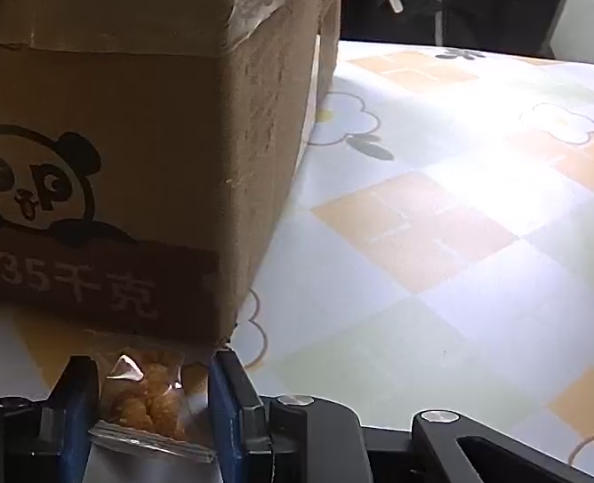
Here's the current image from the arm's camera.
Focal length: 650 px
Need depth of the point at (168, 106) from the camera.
14.6 centimeters
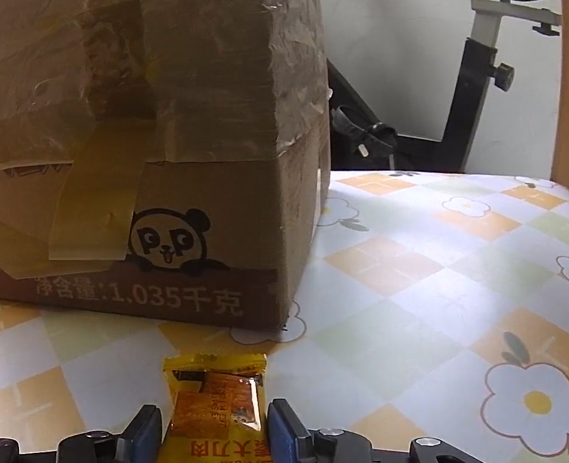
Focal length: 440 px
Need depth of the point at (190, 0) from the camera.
15.8 centimeters
